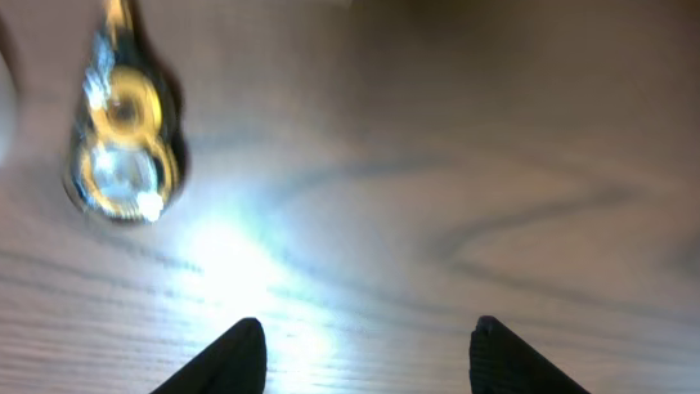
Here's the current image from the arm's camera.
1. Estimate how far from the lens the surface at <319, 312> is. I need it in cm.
21.7
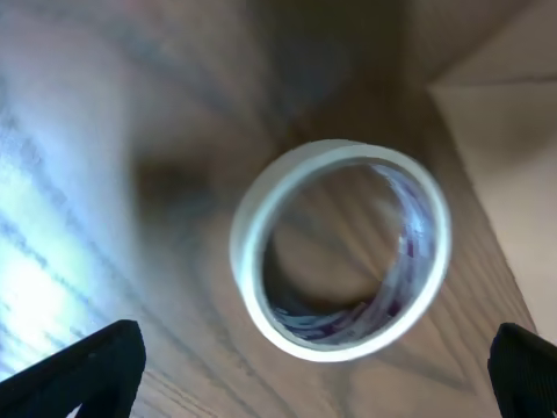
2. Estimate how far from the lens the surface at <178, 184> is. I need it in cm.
14.5
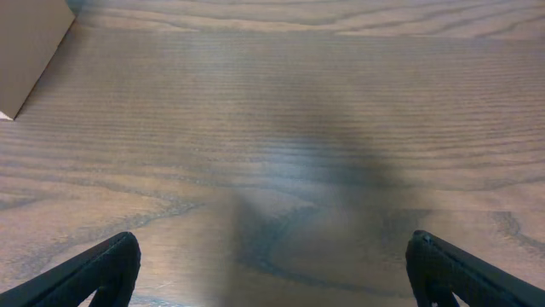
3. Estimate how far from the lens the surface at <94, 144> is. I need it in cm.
21.4
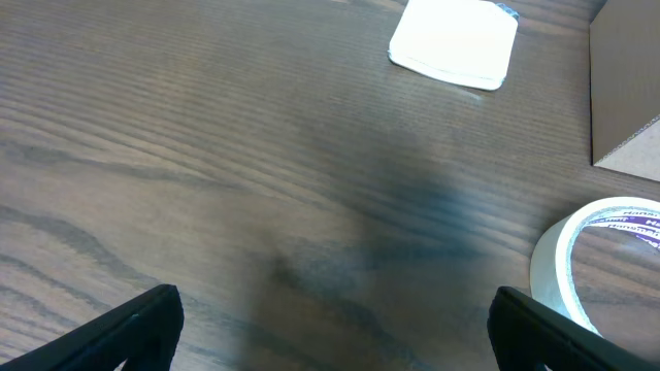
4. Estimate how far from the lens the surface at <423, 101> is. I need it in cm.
22.6
